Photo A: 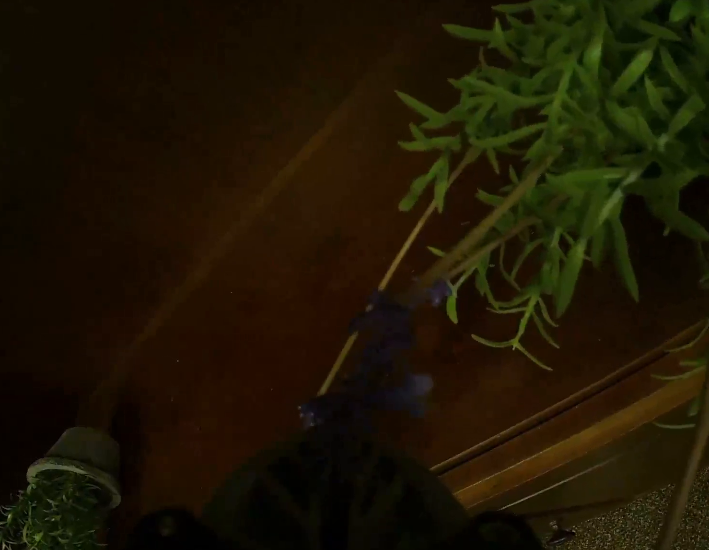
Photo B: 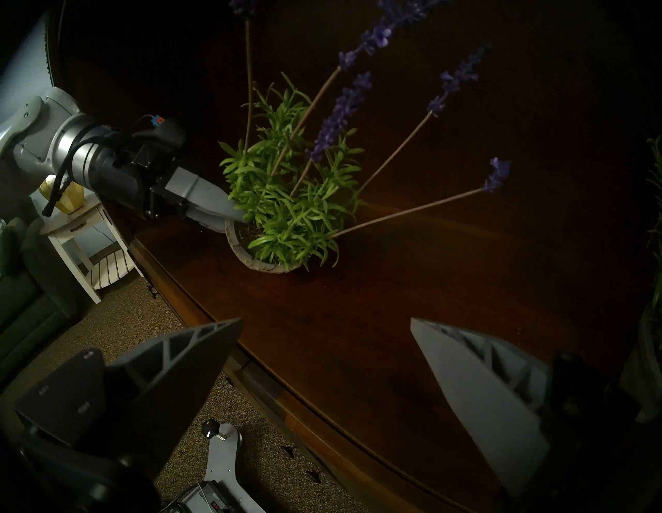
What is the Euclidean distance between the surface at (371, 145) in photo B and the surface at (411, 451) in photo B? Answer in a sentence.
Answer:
Between the surface at (371, 145) in photo B and the surface at (411, 451) in photo B, the distance is 34.6 centimeters.
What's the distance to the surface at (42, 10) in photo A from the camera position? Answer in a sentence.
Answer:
The camera is separated from the surface at (42, 10) in photo A by 26.6 centimeters.
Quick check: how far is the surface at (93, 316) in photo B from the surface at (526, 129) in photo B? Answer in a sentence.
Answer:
The segment joining the surface at (93, 316) in photo B and the surface at (526, 129) in photo B has a length of 222.0 centimeters.
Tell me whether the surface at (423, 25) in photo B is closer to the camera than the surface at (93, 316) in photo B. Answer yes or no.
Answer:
yes
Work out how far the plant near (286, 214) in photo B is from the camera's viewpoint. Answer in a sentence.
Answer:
In camera coordinates, the plant near (286, 214) in photo B has a depth of 20.3 centimeters.
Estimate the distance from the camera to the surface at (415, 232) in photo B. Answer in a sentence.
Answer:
From the look of it, the surface at (415, 232) in photo B is 32.3 centimeters from the camera.
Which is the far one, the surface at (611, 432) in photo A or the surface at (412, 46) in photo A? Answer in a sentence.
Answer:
In terms of distance to the camera, between the surface at (611, 432) in photo A and the surface at (412, 46) in photo A the larger belongs to the surface at (412, 46) in photo A.
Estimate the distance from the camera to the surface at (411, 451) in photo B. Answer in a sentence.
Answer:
The distance between the camera and the surface at (411, 451) in photo B comes out to 14.1 centimeters.
